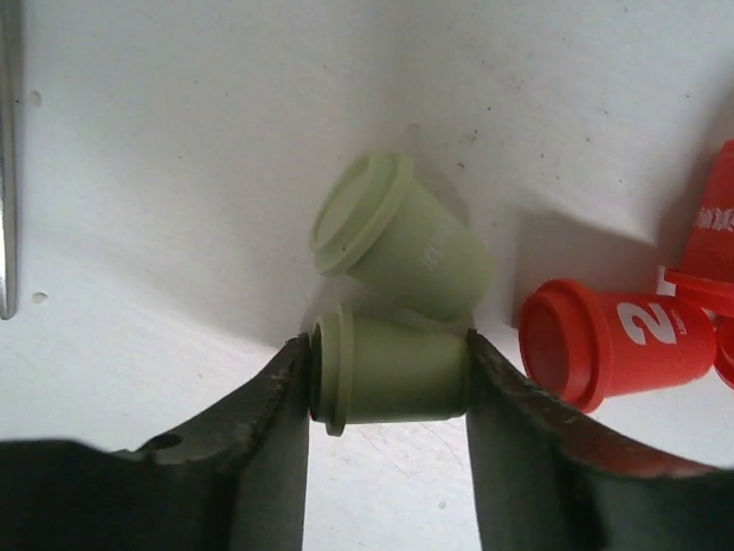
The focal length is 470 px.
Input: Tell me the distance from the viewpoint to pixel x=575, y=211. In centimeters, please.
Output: 13 centimeters
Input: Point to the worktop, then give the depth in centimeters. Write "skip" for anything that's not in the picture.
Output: x=161, y=165, 13 centimeters
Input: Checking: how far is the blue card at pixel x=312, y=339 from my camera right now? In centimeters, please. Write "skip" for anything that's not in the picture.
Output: skip
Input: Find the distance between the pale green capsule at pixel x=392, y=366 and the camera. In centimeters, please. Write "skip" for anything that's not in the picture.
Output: 12 centimeters
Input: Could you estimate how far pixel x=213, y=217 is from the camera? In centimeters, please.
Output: 14 centimeters
